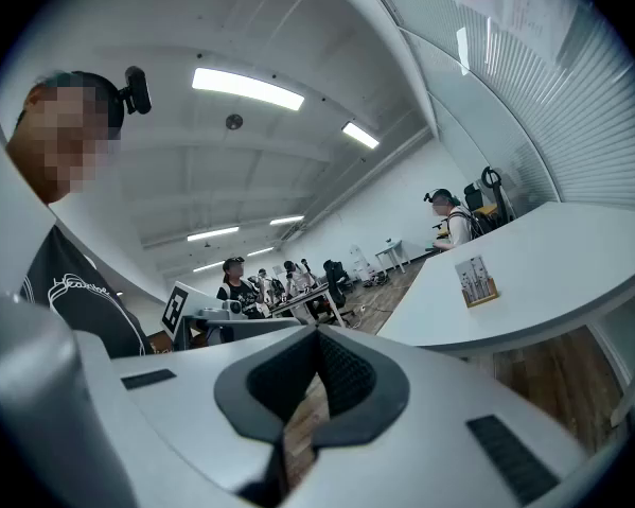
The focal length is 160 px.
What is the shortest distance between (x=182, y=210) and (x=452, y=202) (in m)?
5.205

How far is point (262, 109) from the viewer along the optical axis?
213.1 cm

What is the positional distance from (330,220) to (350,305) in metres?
3.490

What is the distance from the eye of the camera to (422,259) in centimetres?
406.1

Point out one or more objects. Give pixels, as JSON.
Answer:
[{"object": "card stand", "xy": [476, 280]}]

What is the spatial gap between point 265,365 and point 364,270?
556.5 centimetres

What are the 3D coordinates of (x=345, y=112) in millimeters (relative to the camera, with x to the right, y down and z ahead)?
(603, -3140, 2830)

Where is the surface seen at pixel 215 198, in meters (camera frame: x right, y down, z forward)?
(-2.566, -1.372, 3.528)

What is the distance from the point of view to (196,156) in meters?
2.363

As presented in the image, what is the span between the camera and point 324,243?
6.426 metres

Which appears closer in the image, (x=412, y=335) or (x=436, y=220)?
(x=412, y=335)

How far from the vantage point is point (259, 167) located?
3448 millimetres

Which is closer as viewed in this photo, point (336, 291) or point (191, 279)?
point (336, 291)

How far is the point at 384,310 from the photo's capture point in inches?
101.16

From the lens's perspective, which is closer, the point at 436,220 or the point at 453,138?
the point at 453,138

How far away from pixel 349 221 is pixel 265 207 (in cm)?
290.1

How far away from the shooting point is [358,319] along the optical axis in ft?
8.852

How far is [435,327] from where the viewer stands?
40.9cm
